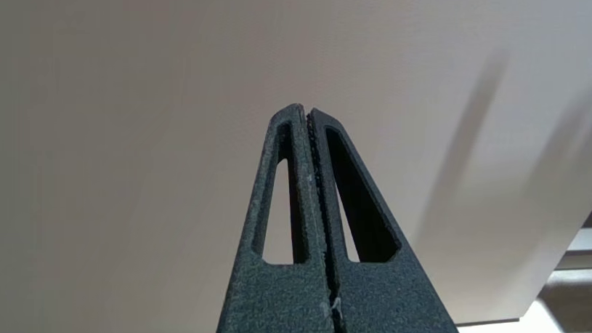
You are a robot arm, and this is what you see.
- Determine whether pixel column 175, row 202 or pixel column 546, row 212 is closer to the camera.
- Pixel column 175, row 202.
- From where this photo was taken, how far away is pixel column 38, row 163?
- 51.9 cm.
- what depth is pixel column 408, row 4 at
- 44.4 cm.
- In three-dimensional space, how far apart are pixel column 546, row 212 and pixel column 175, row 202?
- 50.9 cm.
